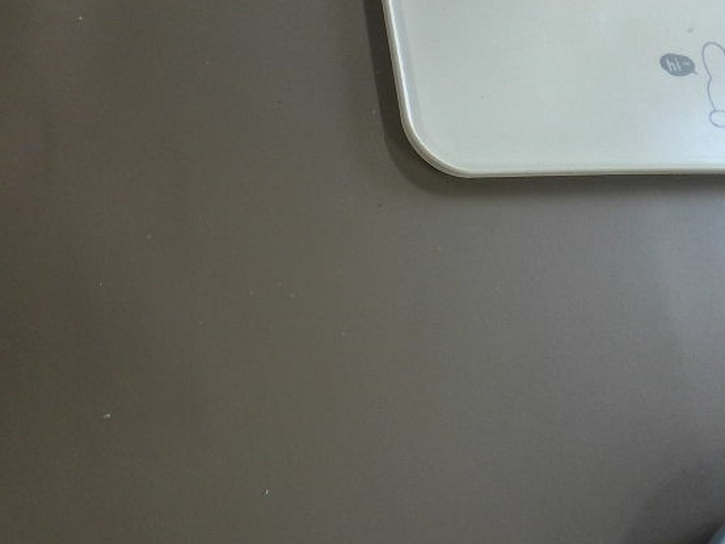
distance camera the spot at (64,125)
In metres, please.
0.279 metres

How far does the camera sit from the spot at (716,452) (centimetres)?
33.3 centimetres

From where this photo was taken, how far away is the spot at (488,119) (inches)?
13.6 inches

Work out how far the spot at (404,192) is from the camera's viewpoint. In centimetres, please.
32.0 centimetres

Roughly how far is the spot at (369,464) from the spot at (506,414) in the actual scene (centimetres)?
7.6 centimetres

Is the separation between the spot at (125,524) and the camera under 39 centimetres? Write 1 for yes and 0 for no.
1

